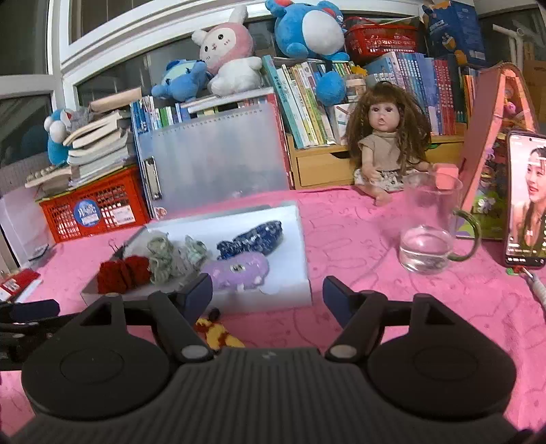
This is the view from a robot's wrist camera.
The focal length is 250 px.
How far do you reckon the green scrunchie located at (167, 256) is from the purple plush clip located at (239, 272) in millimetres? Tell me briefly. About 107 mm.
Camera distance of the doll located at (386, 147) in millimetres? Tell me briefly. Close to 473 mm.
Guess how far the blue patterned scrunchie located at (251, 237) is from the lens. Measure in millimetres. Tell me briefly. Estimated at 314 mm.
What's the z-distance of the green scrunchie located at (167, 256) from the camera in millimetres? Tell me briefly. The depth is 308 mm.
Tell me the distance from the viewpoint to the purple plush clip located at (239, 272). Measure in millimetres. Tell me briefly. That's 268 mm.
i need the depth for the surface at (402, 235)
Measure in millimetres. Tell me briefly. Looks like 283 mm.
Of the surface at (125, 306) and the surface at (62, 262), which one is farther from the camera? Tell me briefly. the surface at (62, 262)
Of the surface at (118, 78) and the surface at (434, 84), is the latter farther from the camera? No
